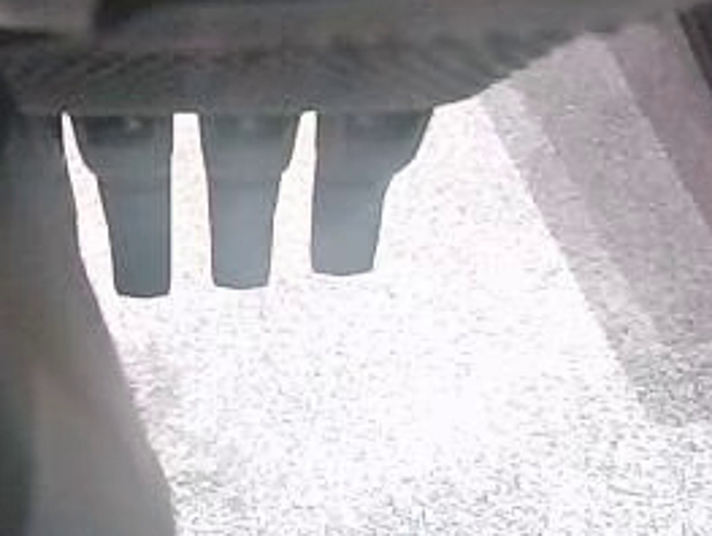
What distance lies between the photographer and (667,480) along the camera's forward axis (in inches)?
27.06

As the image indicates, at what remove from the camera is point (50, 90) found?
6.7 centimetres

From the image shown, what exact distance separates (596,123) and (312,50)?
2.376ft

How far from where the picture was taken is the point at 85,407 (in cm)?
5.9

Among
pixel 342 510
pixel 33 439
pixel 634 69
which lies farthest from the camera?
pixel 634 69

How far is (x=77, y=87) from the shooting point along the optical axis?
67 mm

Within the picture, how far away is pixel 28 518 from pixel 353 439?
1.874 ft

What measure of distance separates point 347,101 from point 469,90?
0.036 ft

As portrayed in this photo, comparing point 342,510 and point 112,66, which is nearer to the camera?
point 112,66

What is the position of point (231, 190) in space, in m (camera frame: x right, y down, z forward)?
(-0.018, -0.011, 0.119)

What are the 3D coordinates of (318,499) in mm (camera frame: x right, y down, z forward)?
(-27, 169, 594)

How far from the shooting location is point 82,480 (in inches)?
2.29

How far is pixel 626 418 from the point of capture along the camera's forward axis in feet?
2.266

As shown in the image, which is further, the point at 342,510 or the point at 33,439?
the point at 342,510

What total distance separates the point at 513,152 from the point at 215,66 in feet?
2.212

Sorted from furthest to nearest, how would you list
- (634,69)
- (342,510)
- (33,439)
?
(634,69), (342,510), (33,439)

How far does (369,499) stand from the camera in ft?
1.991

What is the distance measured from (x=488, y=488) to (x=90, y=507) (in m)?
0.610

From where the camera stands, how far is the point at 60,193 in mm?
61

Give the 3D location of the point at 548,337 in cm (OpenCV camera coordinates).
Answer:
(14.5, 5.6, 68.8)

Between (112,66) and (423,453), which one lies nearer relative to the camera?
(112,66)

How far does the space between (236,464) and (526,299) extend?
26.8 cm

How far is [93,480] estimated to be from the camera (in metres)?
0.059
